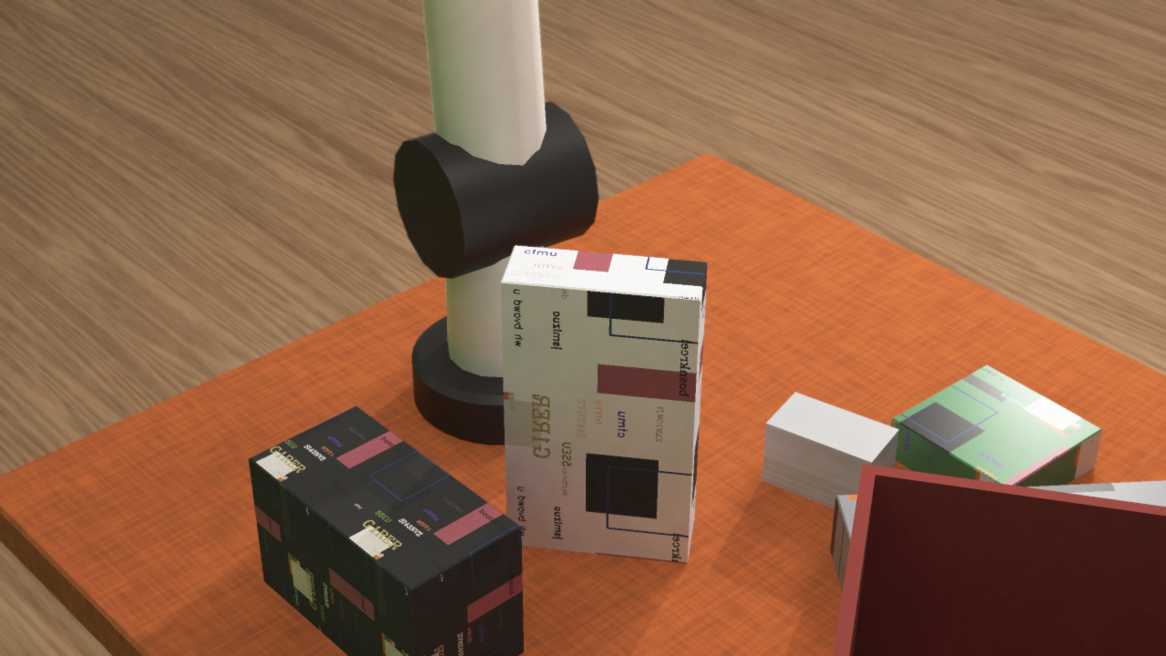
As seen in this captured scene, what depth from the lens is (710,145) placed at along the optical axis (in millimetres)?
3189

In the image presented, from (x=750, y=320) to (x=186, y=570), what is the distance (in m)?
0.391

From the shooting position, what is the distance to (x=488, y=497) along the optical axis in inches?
37.97

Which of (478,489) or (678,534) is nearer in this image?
(678,534)

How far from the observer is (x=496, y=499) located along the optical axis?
96.3cm

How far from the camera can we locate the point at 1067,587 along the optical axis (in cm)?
80.0

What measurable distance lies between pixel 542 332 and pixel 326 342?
275 mm

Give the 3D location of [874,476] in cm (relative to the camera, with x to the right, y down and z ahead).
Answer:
(13.1, 6.7, 78.9)

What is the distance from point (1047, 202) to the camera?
302.0cm

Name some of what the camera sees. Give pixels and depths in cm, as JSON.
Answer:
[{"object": "box", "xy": [602, 400], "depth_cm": 86.9}]

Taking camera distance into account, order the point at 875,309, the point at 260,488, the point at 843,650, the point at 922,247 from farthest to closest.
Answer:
the point at 922,247 > the point at 875,309 > the point at 260,488 > the point at 843,650

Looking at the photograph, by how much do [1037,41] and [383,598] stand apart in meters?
3.023

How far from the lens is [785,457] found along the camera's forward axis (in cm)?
95.9

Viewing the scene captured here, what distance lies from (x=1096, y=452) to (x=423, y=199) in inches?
15.67

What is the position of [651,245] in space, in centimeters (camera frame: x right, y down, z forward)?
(4.6, -5.5, 118.7)

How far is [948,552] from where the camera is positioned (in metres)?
0.804

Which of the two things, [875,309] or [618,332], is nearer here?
[618,332]

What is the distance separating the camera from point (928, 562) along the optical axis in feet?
2.658
